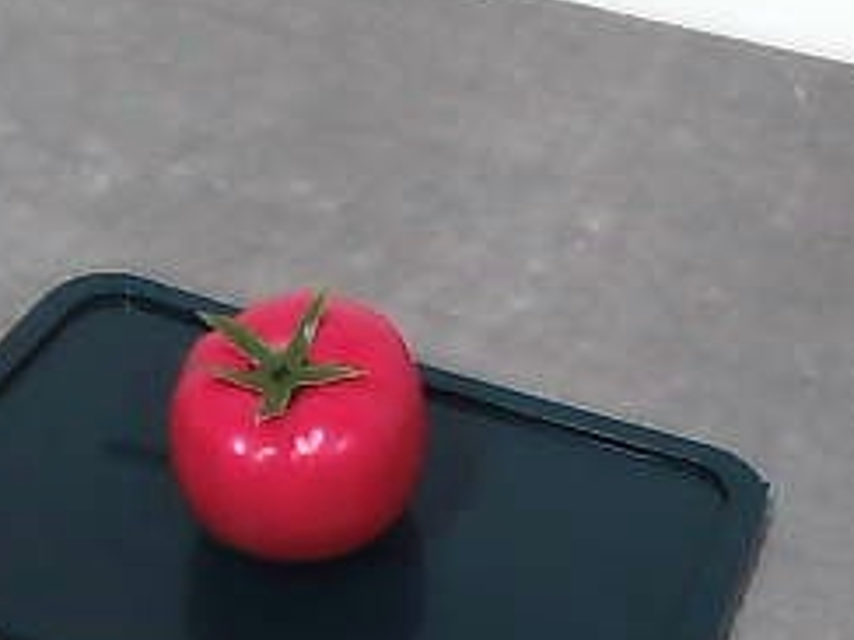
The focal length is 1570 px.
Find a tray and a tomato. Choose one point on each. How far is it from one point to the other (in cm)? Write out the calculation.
Tray: pixel (568, 592), depth ≈ 49.0 cm
Tomato: pixel (295, 424), depth ≈ 45.2 cm
Offset in the image plane ≈ 9.5 cm
Depth offset = 49.0 - 45.2 = 3.8 cm
Distance = √(offset in the image plane² + depth offset²) = √(9.5² + 3.8²) = 10.2 cm
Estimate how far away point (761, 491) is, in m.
0.520
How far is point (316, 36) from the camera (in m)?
0.733
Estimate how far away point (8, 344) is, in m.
0.556
